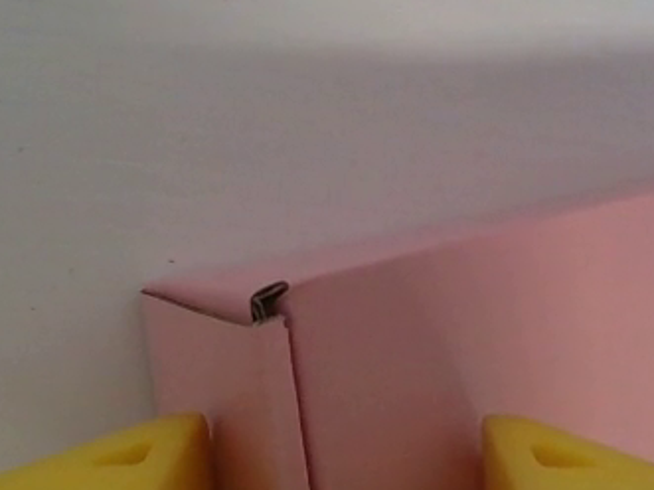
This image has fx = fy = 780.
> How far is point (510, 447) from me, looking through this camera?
Somewhere near 8.4 centimeters.
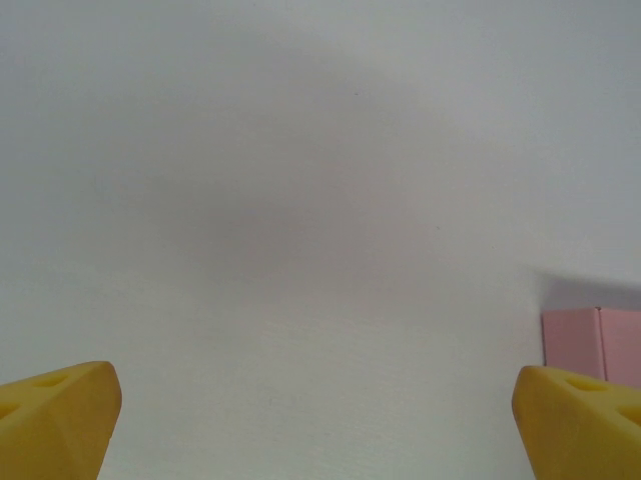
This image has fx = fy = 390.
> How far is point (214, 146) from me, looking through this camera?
Somewhere near 23.7 centimeters.
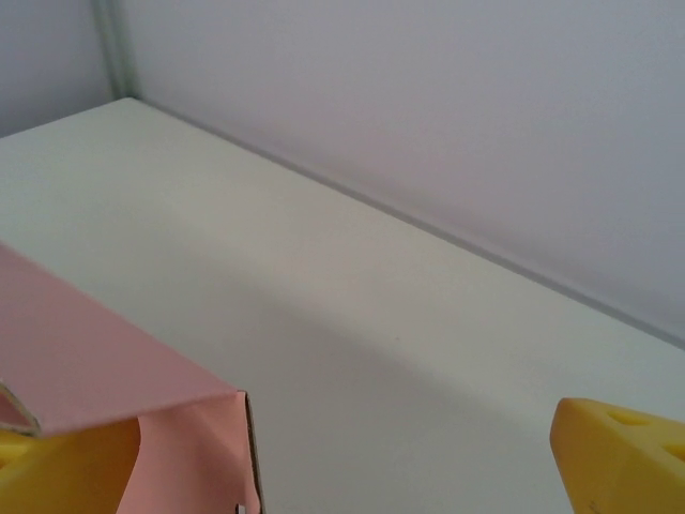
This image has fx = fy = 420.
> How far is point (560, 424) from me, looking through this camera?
Somewhere near 9.1 centimeters.
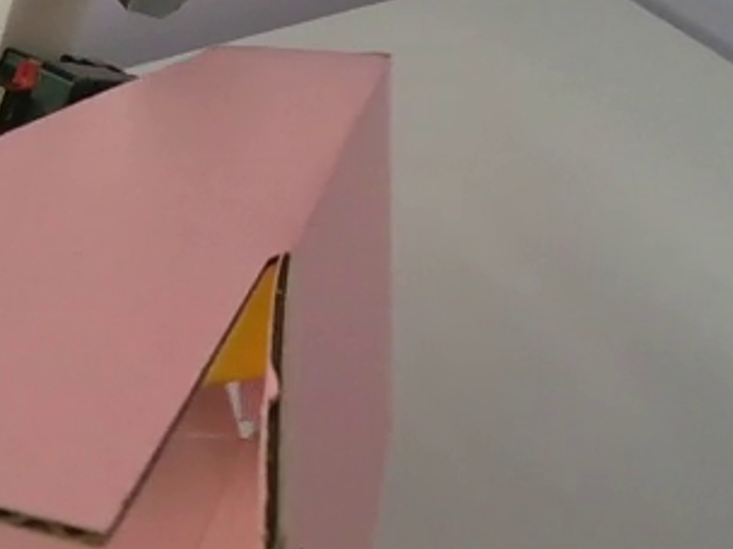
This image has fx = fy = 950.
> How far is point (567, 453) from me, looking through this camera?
Somewhere near 44.2 centimeters.
